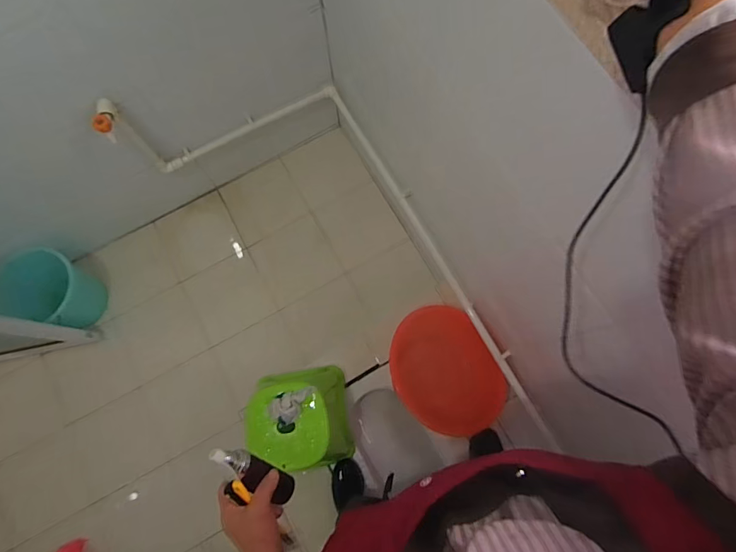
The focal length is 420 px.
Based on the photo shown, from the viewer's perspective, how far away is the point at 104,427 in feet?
5.450

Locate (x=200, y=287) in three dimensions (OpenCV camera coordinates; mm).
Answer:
(-706, 51, 1732)

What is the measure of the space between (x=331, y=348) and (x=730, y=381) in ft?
4.641

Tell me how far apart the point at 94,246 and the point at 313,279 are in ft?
3.153

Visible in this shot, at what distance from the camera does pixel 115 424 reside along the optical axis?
1.662 metres

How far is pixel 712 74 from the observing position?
0.279 m

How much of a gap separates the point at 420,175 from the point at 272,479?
3.302ft

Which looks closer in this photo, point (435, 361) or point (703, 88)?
point (703, 88)

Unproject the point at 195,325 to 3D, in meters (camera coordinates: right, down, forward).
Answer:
(-0.718, 0.207, 1.702)

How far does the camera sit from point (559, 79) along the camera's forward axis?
0.643 metres

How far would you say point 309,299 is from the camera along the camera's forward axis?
1657 millimetres

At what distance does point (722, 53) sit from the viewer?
272 mm

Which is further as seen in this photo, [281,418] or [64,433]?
[64,433]

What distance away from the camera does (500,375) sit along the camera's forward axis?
4.314ft

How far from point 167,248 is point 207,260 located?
183mm

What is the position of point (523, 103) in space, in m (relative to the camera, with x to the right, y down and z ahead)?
(0.264, -0.294, 0.717)

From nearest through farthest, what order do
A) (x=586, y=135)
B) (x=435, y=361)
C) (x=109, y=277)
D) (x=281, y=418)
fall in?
(x=586, y=135) → (x=281, y=418) → (x=435, y=361) → (x=109, y=277)

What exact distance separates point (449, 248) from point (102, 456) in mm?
1598

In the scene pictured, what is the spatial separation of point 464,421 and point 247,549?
2.964ft

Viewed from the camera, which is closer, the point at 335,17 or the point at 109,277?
the point at 335,17

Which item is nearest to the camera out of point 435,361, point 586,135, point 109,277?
point 586,135

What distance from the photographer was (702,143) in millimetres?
266

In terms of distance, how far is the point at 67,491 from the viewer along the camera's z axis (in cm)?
158.9
